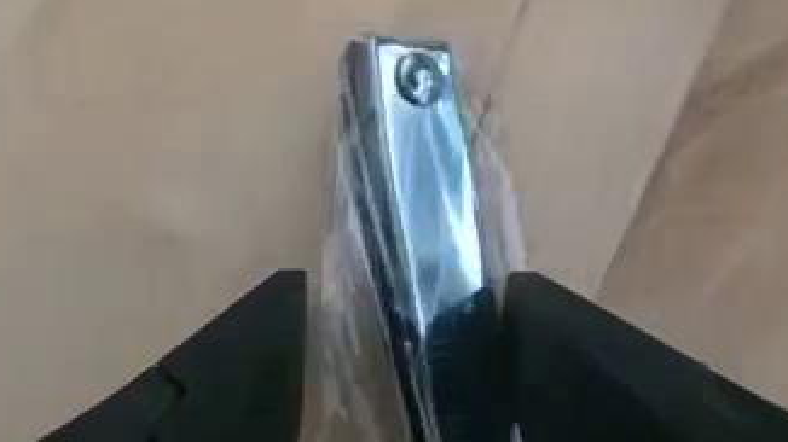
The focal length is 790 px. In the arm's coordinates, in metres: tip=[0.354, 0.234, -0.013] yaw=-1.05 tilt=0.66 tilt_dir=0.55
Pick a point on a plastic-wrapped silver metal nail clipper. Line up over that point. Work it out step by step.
Plastic-wrapped silver metal nail clipper: at (426, 249)
Spot straight below the gripper: (423, 300)
Error right in the picture ≈ -0.001 m
Error up in the picture ≈ 0.004 m
Picture right, in the arm's axes = (cos(yaw), sin(yaw)) = (cos(-1.05), sin(-1.05)) = (0.498, -0.867)
Picture up, in the arm's axes = (-sin(yaw), cos(yaw)) = (0.867, 0.498)
Move = error right · picture right + error up · picture up = -0.001 · (0.498, -0.867) + 0.004 · (0.867, 0.498) = (0.003, 0.003) m
New position = tip + move = (0.354, 0.234) + (0.003, 0.003) = (0.357, 0.237) m
Length of the move = √(0.003² + 0.003²) = 0.004 m
Lined up before the move (within 0.02 m)? 0.004 < 0.02, so yes
